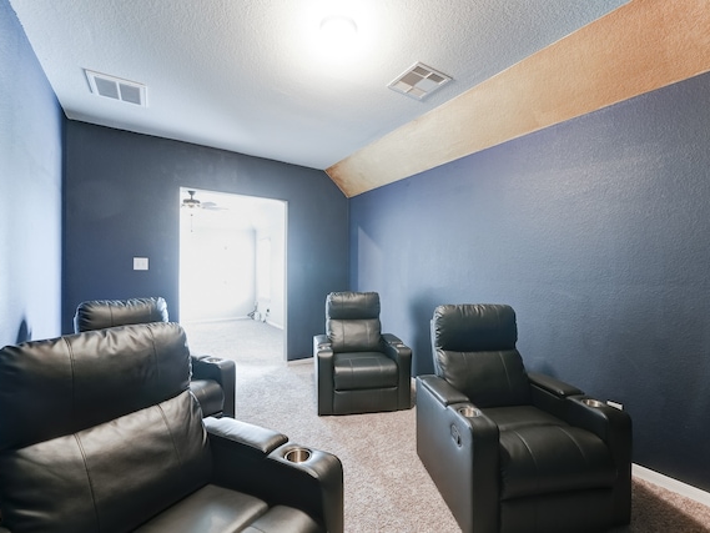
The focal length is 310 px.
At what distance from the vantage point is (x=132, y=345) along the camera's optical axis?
127 cm

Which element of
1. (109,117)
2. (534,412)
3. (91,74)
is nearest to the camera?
(534,412)

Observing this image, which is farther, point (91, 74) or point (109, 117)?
point (109, 117)

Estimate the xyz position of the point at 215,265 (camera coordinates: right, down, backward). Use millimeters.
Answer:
(-3471, -27, -7749)

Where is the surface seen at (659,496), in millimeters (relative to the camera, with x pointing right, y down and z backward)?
(1761, 1327, -1747)

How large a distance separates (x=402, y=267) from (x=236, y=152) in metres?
2.53

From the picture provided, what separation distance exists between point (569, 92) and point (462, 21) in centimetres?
98

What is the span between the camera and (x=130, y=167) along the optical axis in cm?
333

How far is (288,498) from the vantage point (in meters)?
1.14

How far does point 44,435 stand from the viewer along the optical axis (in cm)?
101

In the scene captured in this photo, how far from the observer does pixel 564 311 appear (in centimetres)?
229

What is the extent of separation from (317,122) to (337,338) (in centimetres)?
219

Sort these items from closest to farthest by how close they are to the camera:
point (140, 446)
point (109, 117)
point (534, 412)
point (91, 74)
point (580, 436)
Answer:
point (140, 446) < point (580, 436) < point (534, 412) < point (91, 74) < point (109, 117)

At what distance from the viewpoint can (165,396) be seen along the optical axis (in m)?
1.33

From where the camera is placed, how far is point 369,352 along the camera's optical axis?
3.24m

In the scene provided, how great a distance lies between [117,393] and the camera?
3.89 feet

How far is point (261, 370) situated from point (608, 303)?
3.70m

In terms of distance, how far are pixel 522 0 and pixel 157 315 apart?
3.22 metres

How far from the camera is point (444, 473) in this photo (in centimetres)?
168

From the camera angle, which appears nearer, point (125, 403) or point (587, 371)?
point (125, 403)

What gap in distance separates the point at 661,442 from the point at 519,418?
3.04 ft

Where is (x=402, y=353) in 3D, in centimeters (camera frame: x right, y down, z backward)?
(45, 82, -289)
